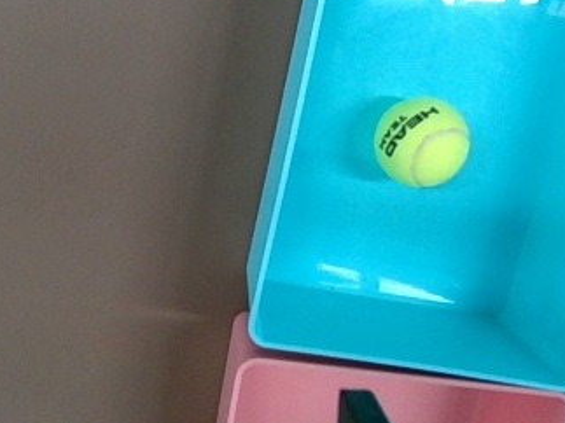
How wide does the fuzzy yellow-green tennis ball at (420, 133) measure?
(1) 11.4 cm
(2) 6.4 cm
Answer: 2
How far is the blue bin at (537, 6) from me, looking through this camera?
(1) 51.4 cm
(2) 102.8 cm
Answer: 1
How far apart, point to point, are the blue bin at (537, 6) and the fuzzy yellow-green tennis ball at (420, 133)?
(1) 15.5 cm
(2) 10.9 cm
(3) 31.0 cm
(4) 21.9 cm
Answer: 1
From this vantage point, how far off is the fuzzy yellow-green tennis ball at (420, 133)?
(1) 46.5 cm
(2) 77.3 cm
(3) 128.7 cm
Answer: 1
